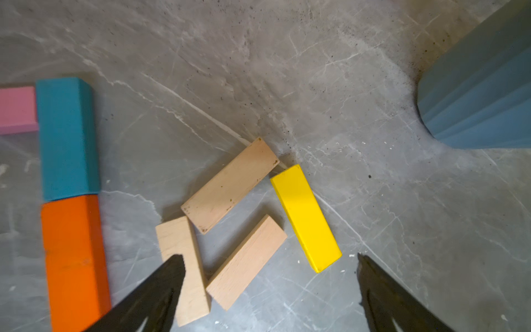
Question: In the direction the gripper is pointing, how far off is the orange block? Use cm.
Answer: About 4.0 cm

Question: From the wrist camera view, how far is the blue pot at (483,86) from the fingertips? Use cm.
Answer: About 22.6 cm

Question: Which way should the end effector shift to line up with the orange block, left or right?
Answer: Left

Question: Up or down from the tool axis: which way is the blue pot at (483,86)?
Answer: Up

